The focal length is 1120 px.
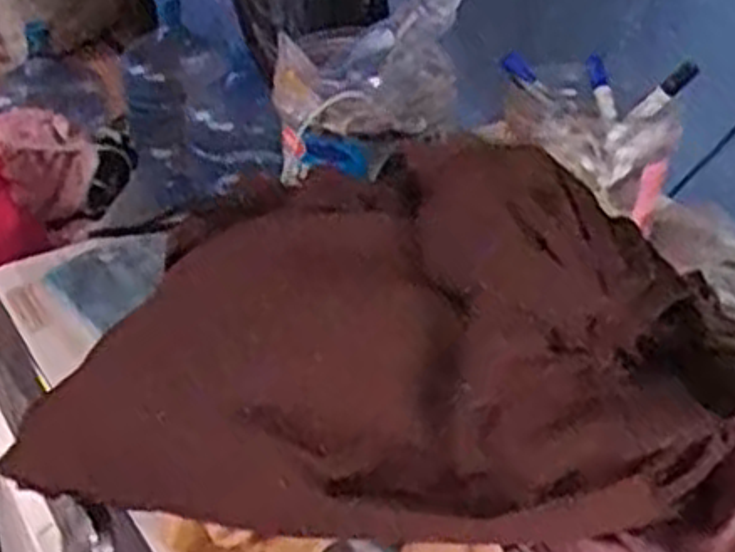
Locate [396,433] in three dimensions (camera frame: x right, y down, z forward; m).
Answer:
(0.016, 0.085, 0.608)

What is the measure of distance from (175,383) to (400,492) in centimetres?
16.7

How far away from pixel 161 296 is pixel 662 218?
441mm

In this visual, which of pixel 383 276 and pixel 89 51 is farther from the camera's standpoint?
pixel 89 51

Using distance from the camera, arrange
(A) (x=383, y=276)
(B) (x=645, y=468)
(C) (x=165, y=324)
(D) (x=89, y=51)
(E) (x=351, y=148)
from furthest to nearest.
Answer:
(D) (x=89, y=51) → (E) (x=351, y=148) → (C) (x=165, y=324) → (A) (x=383, y=276) → (B) (x=645, y=468)

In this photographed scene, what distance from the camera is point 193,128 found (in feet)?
8.119

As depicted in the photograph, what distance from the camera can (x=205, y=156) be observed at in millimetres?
2537

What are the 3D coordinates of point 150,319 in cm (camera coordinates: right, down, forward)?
(-14.3, 2.9, 73.7)

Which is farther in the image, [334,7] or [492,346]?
[334,7]

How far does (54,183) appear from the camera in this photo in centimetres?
178.2

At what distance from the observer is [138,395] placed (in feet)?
2.277

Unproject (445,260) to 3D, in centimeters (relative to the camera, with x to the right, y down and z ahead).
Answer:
(4.3, -0.8, 62.4)

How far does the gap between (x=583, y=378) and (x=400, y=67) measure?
35.4 cm

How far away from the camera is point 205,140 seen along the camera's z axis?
249.4cm

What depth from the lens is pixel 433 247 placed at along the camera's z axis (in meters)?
0.632

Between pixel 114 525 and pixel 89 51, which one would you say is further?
pixel 89 51

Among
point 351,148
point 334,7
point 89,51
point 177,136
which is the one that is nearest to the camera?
point 351,148

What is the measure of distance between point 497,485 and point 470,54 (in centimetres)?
112.5

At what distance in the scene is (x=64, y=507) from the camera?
71.6cm

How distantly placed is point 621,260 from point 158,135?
195.9 centimetres

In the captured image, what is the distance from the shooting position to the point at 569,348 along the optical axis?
2.046ft

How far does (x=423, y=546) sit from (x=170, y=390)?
192mm

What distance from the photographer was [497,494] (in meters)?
0.594
